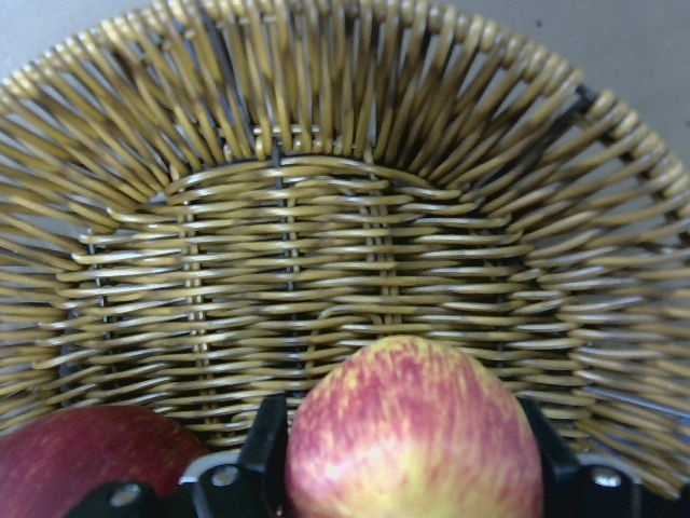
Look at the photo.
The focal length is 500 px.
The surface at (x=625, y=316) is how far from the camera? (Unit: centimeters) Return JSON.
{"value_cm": 15.3}
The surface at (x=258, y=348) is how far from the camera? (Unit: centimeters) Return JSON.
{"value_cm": 17.4}
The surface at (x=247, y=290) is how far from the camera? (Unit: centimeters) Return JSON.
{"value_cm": 16.9}
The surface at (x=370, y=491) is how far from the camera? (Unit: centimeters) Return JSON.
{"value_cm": 10.1}
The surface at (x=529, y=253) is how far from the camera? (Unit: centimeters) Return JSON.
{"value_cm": 16.1}
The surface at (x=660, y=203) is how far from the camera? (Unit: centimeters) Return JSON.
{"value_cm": 12.5}
